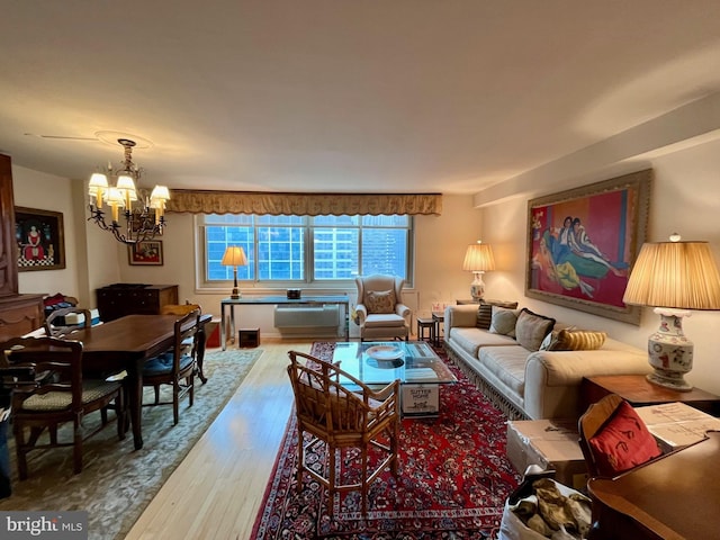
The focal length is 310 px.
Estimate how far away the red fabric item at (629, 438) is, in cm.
117.5
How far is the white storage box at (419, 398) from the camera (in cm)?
268.8
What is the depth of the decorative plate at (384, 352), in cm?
305.9
